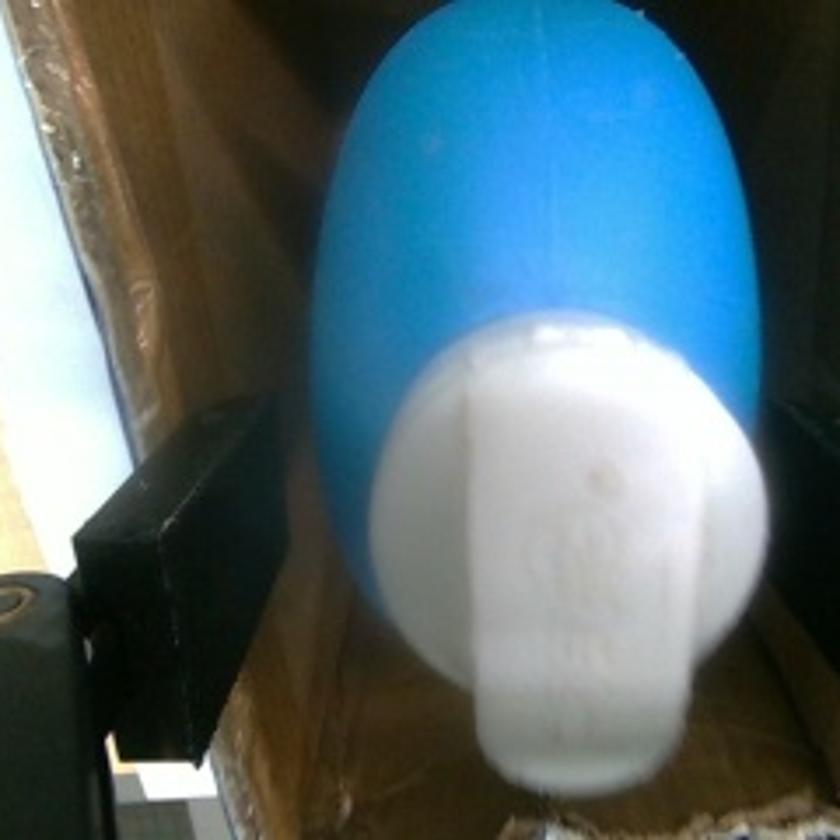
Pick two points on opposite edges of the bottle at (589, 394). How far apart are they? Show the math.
Physical size ≈ 4.4 cm
Edges: (313, 405), (757, 388)
Size in the image = √((757 − 313)² + (405 − 388)²) = 444 px
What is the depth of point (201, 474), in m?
0.074
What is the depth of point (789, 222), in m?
0.116
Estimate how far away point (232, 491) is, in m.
0.080
